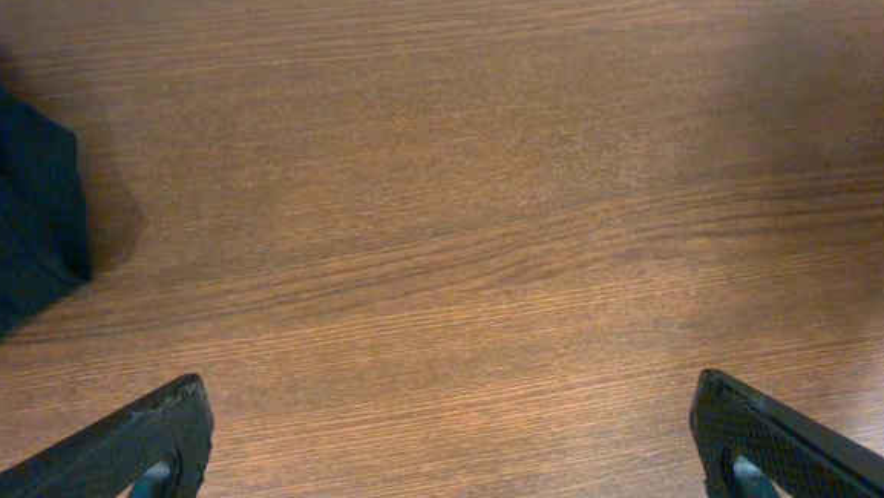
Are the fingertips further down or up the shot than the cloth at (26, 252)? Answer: down
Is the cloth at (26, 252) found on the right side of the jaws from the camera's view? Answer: no
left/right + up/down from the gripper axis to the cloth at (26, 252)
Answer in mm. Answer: left 220, then down 52
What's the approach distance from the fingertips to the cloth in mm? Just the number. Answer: 149
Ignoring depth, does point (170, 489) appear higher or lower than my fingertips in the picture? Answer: lower
